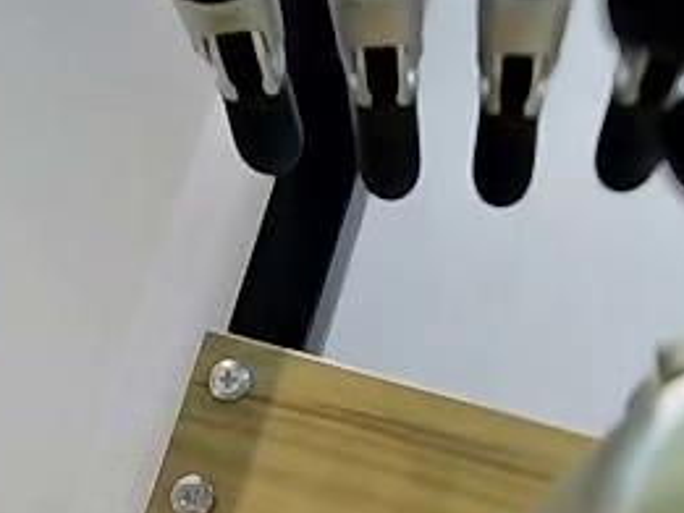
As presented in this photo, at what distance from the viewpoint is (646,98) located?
174mm

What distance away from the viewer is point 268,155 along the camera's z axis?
19.4 centimetres

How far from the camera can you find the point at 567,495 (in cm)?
7.6

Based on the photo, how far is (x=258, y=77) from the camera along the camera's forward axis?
181mm

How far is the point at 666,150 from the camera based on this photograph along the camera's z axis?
7.9cm

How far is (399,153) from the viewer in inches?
7.52

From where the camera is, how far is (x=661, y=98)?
171mm
